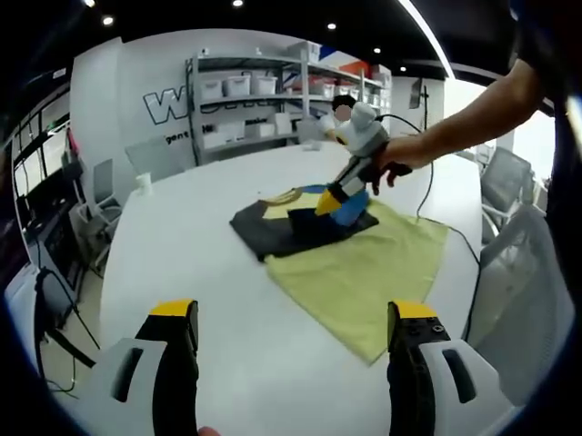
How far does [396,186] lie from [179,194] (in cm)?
76.8

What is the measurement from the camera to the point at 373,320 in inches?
8.19

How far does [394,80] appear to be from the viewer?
4.321 m

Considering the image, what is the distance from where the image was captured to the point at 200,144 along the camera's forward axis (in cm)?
182.8

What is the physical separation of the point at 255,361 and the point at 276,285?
4.77 inches

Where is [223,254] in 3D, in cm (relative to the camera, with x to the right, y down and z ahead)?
(-13.1, 6.8, 33.3)

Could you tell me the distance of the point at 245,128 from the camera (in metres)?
2.424

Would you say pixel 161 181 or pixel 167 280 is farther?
pixel 161 181

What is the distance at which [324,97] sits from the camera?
258.4 centimetres

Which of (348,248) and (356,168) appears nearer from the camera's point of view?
(356,168)

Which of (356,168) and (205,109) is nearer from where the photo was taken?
(356,168)

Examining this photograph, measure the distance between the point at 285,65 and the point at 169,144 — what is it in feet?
6.651

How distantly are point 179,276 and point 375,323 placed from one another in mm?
314

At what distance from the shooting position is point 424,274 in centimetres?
26.0

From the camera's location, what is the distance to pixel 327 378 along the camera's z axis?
150 mm

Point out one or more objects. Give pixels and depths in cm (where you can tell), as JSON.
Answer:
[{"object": "white table", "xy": [182, 245], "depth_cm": 35.6}, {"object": "black cable", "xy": [428, 191]}, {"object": "white cup", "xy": [144, 183], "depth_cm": 65.1}, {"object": "yellow cord", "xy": [282, 195]}, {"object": "T-shirt", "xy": [282, 227], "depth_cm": 39.5}, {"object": "yellow-green template sheet", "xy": [364, 272], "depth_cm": 28.1}]

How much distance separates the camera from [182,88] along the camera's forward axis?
1.784 metres

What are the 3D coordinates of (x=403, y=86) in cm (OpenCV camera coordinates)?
(333.1, -401.0, 418.8)
